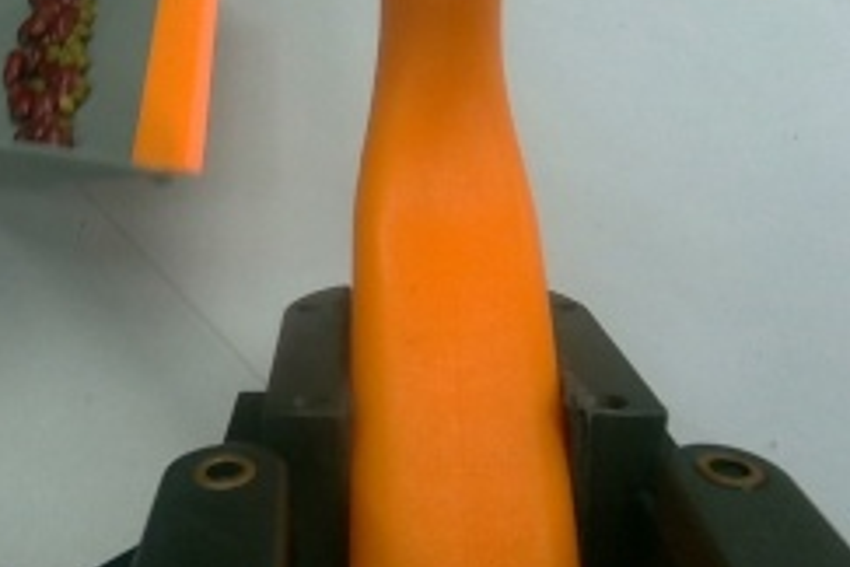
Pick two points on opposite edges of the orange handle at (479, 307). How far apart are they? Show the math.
Physical size ≈ 2.2 cm
Endpoints: (355, 307), (547, 307)
Size in the image = 547 - 355 = 192 px
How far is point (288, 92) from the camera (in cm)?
29.5
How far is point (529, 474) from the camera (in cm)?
7.8
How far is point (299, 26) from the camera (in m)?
0.319
